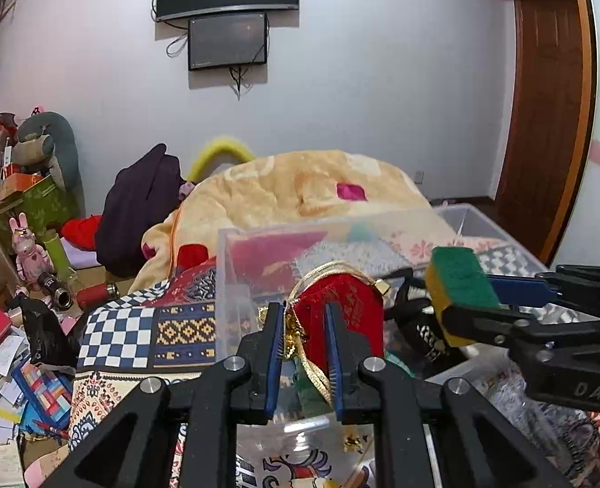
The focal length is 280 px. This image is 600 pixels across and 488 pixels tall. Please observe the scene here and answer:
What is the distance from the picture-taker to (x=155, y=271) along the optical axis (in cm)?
50.2

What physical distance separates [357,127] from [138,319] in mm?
1575

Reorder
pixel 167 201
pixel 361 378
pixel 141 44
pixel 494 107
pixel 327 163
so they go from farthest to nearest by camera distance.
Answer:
pixel 494 107
pixel 141 44
pixel 327 163
pixel 167 201
pixel 361 378

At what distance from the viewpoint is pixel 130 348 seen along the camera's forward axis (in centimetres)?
20.5

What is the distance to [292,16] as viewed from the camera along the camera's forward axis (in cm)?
109.2

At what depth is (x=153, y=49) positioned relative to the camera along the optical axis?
3.347ft

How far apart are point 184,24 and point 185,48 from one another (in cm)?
14.7

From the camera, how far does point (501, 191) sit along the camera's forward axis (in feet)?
6.163

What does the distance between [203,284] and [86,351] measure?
18.3cm

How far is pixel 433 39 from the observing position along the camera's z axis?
4.119 ft

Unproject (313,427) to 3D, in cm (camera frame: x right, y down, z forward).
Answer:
(0.5, 7.6, 9.7)

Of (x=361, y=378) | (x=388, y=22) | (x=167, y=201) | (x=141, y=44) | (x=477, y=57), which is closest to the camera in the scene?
(x=361, y=378)

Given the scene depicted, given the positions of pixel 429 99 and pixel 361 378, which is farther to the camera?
pixel 429 99

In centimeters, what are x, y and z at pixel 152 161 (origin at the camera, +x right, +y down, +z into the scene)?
(-48.3, -26.6, 78.7)

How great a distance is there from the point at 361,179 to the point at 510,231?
177.7 centimetres

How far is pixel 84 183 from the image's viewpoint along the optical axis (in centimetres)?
126.7

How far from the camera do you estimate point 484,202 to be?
2042mm

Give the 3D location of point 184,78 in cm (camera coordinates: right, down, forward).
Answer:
(-60.5, -85.1, 115.7)

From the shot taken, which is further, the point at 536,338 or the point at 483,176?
the point at 483,176

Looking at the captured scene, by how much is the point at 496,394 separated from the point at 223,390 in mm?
212

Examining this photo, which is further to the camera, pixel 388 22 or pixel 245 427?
pixel 388 22

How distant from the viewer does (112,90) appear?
1.068 metres

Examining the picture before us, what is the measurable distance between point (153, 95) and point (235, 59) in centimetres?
47.6
